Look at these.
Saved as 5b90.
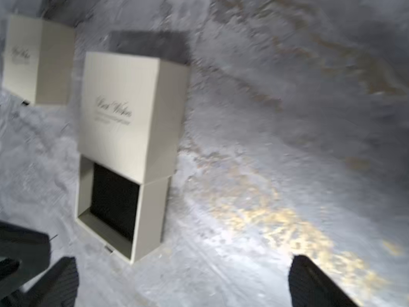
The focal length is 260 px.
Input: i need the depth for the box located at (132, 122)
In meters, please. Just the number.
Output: 0.175
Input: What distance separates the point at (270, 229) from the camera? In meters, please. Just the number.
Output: 0.170
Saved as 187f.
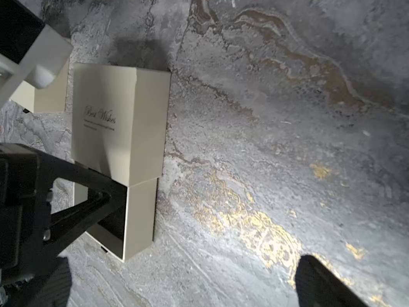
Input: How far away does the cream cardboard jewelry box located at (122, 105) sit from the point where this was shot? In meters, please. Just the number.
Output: 0.178
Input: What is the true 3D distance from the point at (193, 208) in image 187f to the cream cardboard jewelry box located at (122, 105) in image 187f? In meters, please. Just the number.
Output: 0.087
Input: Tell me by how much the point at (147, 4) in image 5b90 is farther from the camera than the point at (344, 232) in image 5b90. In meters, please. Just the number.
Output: 0.052
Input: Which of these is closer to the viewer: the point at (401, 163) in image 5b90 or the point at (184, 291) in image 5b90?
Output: point at (401, 163) in image 5b90
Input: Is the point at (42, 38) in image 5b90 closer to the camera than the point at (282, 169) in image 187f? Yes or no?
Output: No
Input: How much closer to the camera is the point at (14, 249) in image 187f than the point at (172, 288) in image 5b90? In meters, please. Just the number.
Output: 0.093
